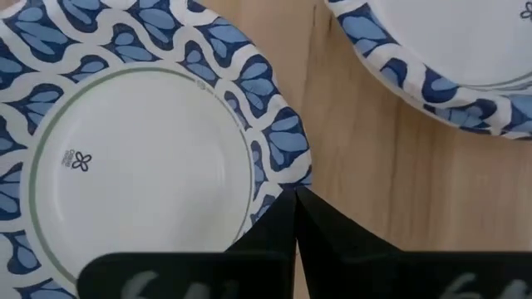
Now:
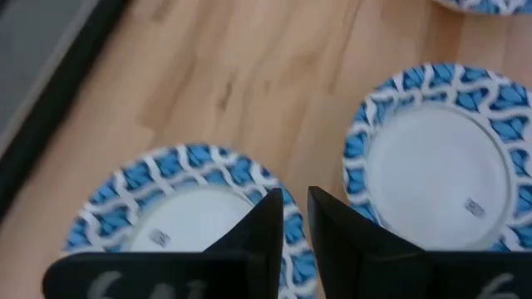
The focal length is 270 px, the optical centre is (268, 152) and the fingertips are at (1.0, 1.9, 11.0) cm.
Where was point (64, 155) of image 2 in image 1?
out of view
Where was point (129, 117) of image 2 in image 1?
out of view
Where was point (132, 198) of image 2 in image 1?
[4, 104]
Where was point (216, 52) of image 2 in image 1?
out of view
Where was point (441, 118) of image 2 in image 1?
out of view
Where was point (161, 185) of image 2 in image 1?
[46, 76]
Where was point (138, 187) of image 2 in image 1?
[6, 84]
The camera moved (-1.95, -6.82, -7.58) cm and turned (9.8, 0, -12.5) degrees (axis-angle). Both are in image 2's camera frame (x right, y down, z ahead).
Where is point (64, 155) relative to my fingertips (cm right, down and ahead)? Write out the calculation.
In image 1: out of view, so can't triangulate
Estimated depth ≈ 25.4 cm
Right of the camera ≈ -19.5 cm
Down from the camera ≈ 0.3 cm
From the fingertips = (right, down, depth) − fingertips = (-19.5, 0.3, 25.4) − (1.0, 1.9, 11.0) = (-20.5, -1.6, 14.4) cm
Between the fingers? no
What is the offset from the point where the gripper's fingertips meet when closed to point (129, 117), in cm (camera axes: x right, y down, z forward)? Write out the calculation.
In image 1: out of view, so can't triangulate
Estimated depth ≈ 26.4 cm
Right of the camera ≈ -13.8 cm
Down from the camera ≈ -3.4 cm
From the fingertips = (right, down, depth) − fingertips = (-13.8, -3.4, 26.4) − (1.0, 1.9, 11.0) = (-14.8, -5.3, 15.4) cm
Between the fingers? no
